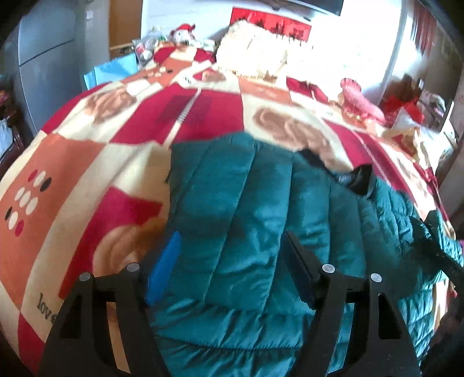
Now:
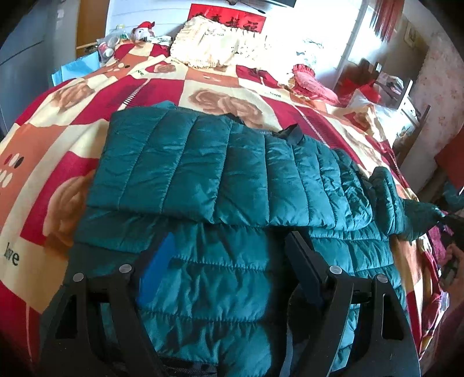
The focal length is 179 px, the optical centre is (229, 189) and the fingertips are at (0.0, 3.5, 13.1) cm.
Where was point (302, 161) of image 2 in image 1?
[384, 226]
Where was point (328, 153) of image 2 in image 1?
[399, 204]
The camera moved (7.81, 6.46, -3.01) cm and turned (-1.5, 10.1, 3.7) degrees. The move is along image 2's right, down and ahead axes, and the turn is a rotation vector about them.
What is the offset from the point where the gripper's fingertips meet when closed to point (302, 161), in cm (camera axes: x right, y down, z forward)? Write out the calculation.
Same point in image 1: (384, 226)
Lens distortion: too large to triangulate
Depth ~ 22.9 cm
Right of the camera ~ 10.0 cm
Down from the camera ~ -3.8 cm
From the fingertips = (right, down, depth) - fingertips = (10.0, -3.8, 22.9) - (0.0, 3.5, 13.1) = (10.0, -7.3, 9.8) cm
Between the fingers? no
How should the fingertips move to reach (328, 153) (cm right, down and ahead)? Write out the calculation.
Same point in image 1: (399, 204)
Lens distortion: too large to triangulate
Depth ~ 29.3 cm
Right of the camera ~ 18.5 cm
Down from the camera ~ -6.7 cm
From the fingertips = (right, down, depth) - fingertips = (18.5, -6.7, 29.3) - (0.0, 3.5, 13.1) = (18.5, -10.2, 16.2) cm
Between the fingers? no
